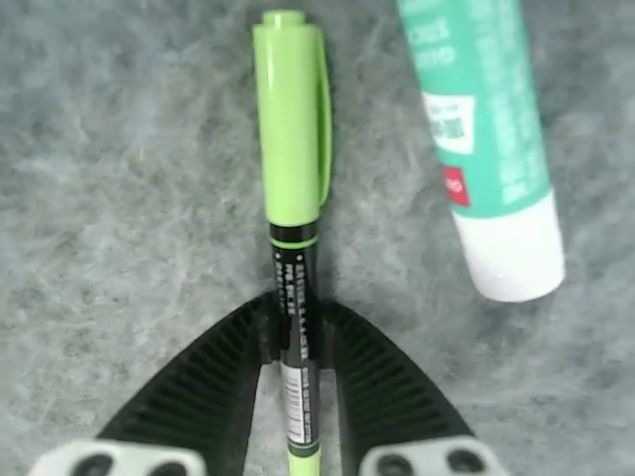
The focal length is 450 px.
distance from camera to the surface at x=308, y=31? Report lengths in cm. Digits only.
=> 8.0
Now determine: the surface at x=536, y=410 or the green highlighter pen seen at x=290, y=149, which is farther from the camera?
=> surface at x=536, y=410
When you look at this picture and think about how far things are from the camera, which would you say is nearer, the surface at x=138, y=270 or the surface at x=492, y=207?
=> surface at x=492, y=207
